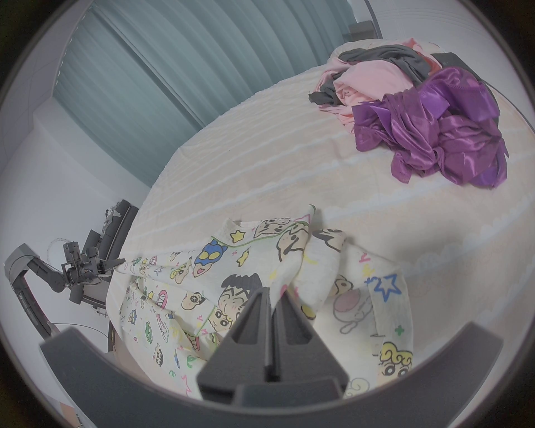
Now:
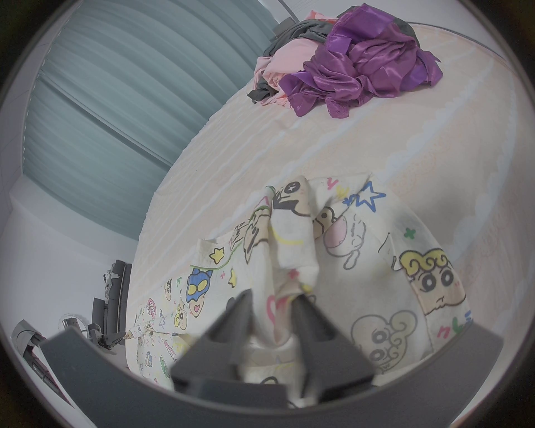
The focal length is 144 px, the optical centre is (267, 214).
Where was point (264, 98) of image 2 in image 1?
[325, 104]
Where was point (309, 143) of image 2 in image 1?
[360, 194]
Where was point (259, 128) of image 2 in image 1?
[310, 139]
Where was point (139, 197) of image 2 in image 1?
[162, 146]
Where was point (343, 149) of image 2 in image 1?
[389, 222]
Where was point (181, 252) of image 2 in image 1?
[194, 235]
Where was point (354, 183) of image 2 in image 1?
[382, 268]
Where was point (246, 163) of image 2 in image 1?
[287, 177]
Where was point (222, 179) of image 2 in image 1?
[256, 179]
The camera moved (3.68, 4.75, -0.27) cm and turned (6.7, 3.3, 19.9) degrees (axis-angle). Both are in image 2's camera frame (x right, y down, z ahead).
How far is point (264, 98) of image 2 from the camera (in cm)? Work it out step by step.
In image 1: (325, 104)
Lens distortion: too large to triangulate
Depth by eye: about 31.0 cm
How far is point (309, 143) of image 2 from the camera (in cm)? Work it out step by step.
In image 1: (360, 194)
Lens distortion: too large to triangulate
Depth by eye: about 16.3 cm
